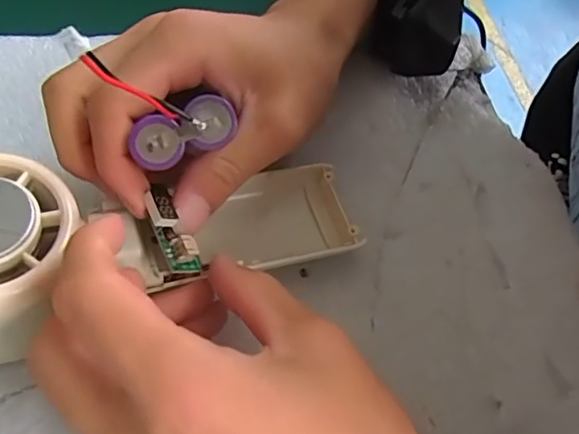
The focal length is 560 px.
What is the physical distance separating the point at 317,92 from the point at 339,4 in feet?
0.180

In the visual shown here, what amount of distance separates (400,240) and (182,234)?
10.3 cm

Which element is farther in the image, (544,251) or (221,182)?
(544,251)

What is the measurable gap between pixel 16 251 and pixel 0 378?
0.058 metres

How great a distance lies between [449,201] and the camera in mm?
266

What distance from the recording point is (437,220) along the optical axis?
26.0 cm

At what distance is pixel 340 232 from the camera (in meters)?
0.248

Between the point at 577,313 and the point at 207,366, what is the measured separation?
0.176 meters

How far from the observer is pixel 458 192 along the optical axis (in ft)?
0.881

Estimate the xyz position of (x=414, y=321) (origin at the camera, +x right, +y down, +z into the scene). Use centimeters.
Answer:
(5.1, 4.2, 23.5)

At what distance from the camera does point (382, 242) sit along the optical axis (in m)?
0.252

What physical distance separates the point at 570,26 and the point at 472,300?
5.152 ft

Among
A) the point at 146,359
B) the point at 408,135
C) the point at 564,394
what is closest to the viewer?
the point at 146,359

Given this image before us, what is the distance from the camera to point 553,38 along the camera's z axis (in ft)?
5.074

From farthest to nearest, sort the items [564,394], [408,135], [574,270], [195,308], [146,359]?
[408,135] > [574,270] > [564,394] > [195,308] > [146,359]

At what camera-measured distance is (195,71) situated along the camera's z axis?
0.639ft

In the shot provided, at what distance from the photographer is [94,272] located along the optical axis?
0.481 ft

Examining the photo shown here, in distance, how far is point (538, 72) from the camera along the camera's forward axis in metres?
1.411

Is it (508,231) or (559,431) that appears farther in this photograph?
(508,231)

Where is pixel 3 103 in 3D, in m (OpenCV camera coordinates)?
(-0.135, -0.054, 0.259)

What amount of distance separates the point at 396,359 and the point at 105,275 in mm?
125

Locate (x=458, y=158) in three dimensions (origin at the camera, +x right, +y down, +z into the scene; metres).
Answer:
(0.082, -0.029, 0.277)
